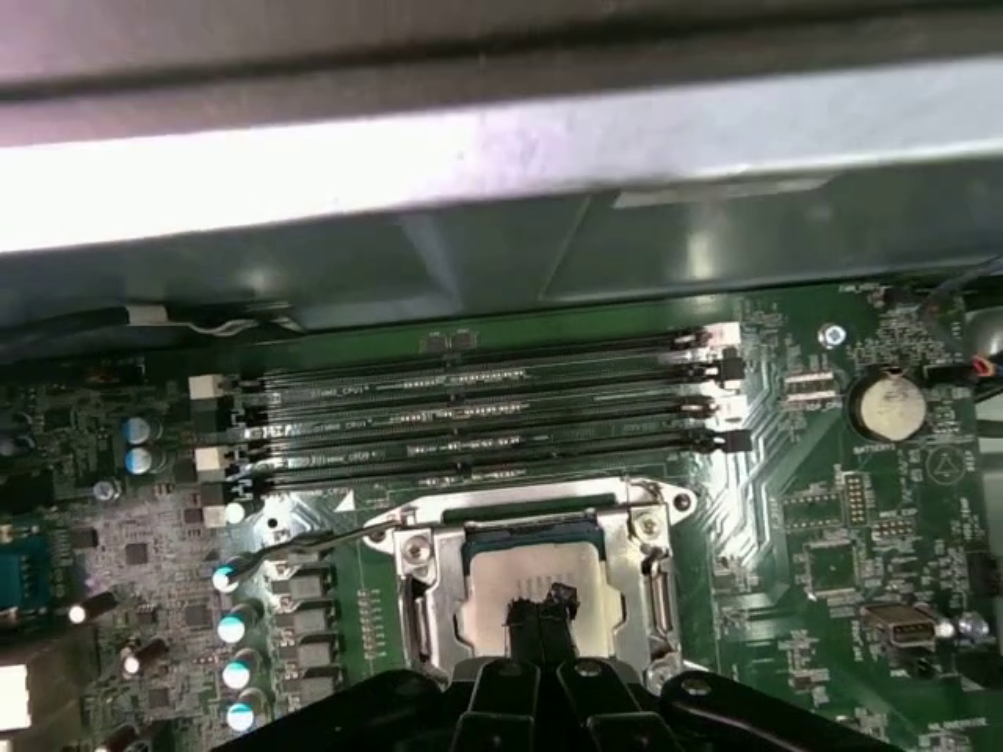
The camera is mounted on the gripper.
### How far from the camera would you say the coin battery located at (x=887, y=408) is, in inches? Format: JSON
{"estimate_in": 7.4}

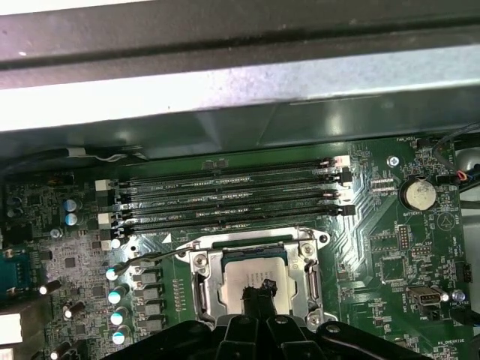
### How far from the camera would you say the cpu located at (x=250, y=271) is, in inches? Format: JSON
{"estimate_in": 7.5}

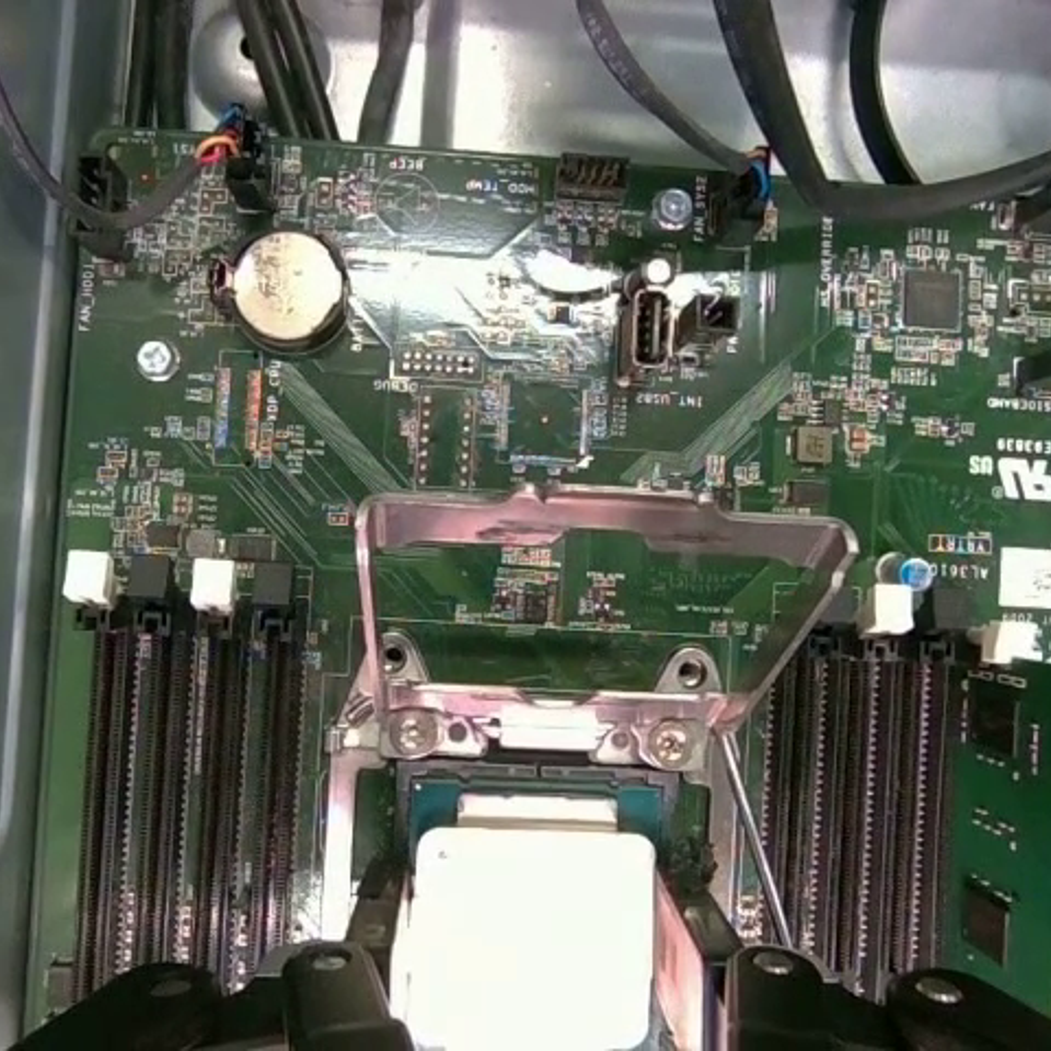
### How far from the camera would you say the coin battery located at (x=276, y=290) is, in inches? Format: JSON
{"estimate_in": 6.2}

